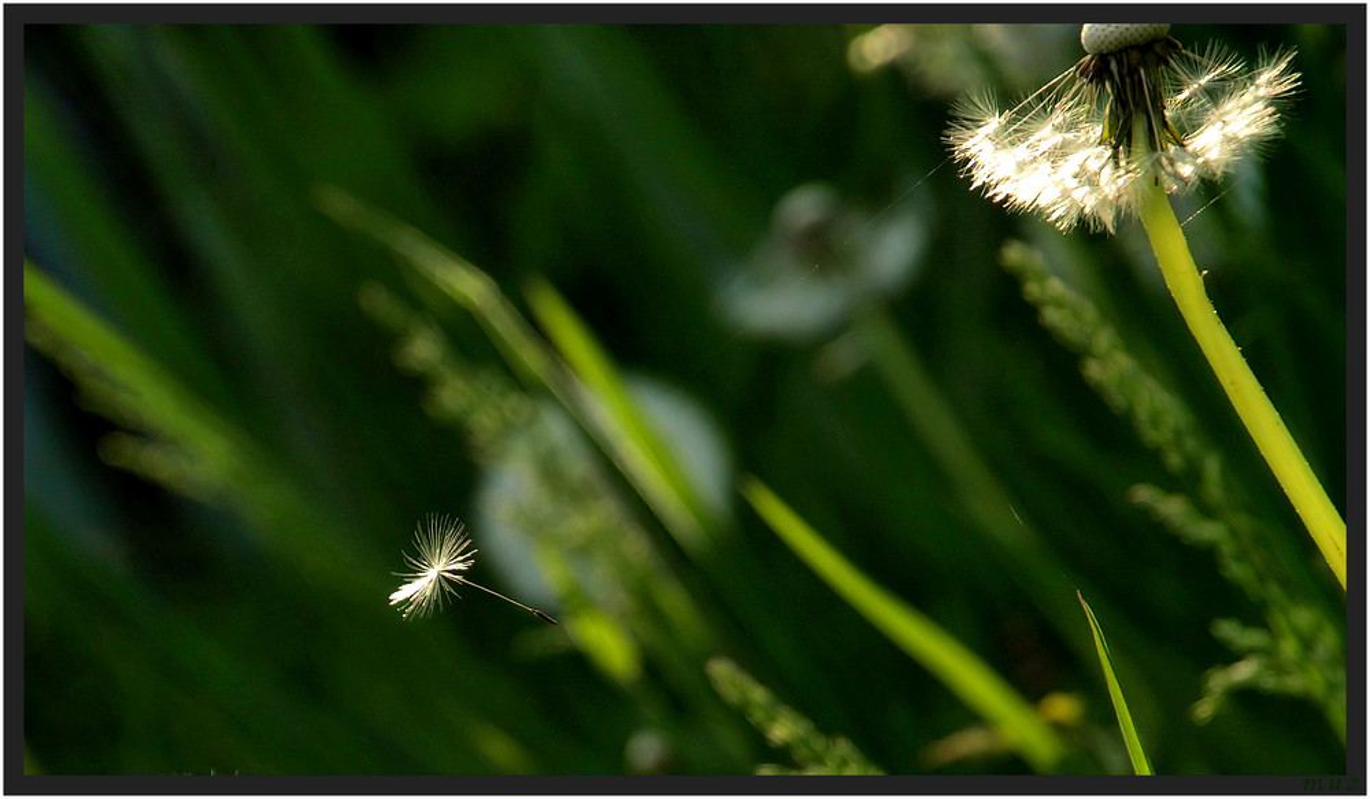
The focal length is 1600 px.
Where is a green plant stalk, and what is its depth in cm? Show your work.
Location: (1243, 381)
Endpoints: (1147, 181), (1344, 589)
Span in pixels = sqrt((1344 - 1147)^2 + (589 - 181)^2) = 453 px
True span: about 5.0 cm
Depth = focal length * true span / span in pixels = 1600 * 5.0 / 453 = 17.7 cm
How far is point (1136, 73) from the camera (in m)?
0.179
